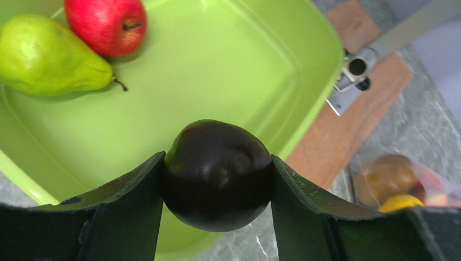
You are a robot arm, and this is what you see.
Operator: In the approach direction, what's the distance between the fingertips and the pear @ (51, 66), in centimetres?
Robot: 9cm.
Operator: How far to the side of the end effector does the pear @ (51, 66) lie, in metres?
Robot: Left: 0.15m.
